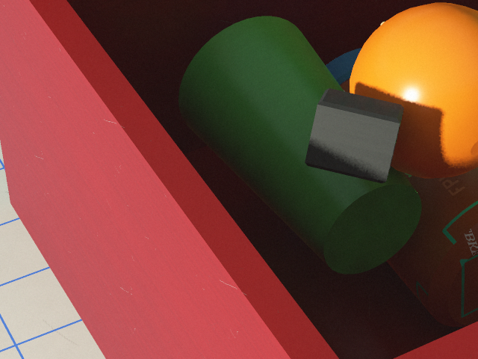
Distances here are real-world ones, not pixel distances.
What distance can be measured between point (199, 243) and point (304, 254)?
22.4cm

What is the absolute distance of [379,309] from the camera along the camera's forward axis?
67.9 cm

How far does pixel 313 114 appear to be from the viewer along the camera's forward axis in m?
0.624

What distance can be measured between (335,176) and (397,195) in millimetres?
27

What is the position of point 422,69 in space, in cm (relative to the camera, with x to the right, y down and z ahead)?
(7.0, -4.2, 57.0)

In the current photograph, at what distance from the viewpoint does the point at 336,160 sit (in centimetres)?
55.5

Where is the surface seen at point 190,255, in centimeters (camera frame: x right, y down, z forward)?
(-1.6, 2.5, 49.8)

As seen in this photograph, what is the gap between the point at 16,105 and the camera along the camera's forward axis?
65.2 cm

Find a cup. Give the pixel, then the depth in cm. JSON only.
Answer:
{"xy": [267, 139], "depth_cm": 62.7}

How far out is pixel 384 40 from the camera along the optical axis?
0.585m

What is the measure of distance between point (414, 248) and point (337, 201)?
58 mm

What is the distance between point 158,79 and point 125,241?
0.165m

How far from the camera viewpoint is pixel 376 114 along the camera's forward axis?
21.62 inches

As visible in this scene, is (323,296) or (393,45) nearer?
(393,45)

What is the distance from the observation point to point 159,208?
51.2cm

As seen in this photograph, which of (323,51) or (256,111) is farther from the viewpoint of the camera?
(323,51)

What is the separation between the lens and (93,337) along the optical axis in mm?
671

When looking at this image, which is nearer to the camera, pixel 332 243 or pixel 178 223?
pixel 178 223
